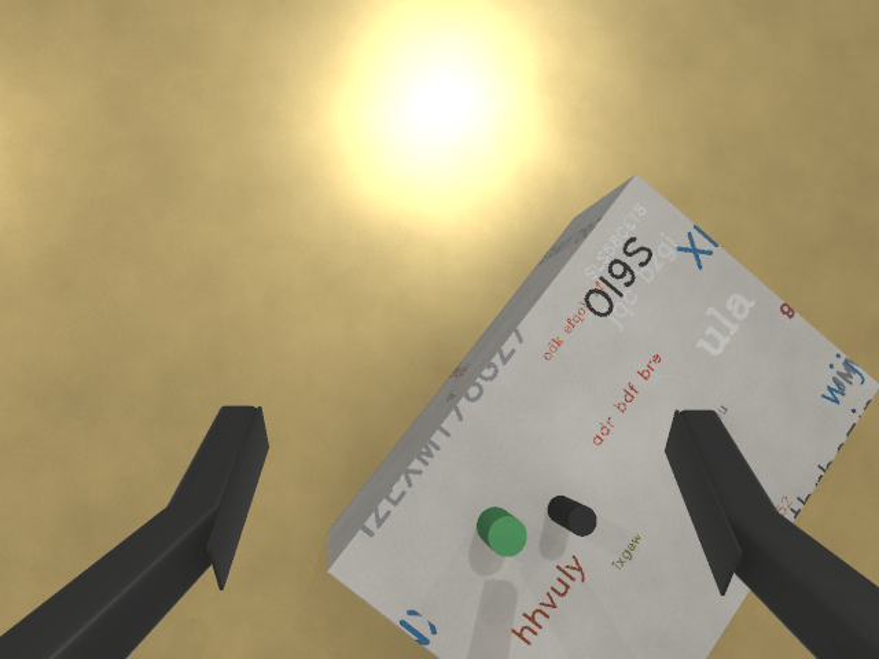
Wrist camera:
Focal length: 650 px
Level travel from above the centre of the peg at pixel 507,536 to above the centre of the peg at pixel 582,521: 2.4 centimeters
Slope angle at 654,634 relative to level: 0°
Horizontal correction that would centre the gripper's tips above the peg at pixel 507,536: 4.7 centimeters
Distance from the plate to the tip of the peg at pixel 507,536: 1.7 centimeters
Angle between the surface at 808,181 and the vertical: 90°
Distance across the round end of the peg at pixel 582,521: 1.0 centimeters
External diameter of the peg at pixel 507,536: 1.3 centimeters
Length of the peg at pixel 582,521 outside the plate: 2.0 centimeters
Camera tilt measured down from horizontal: 79°
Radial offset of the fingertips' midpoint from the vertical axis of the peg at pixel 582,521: 6.1 centimeters
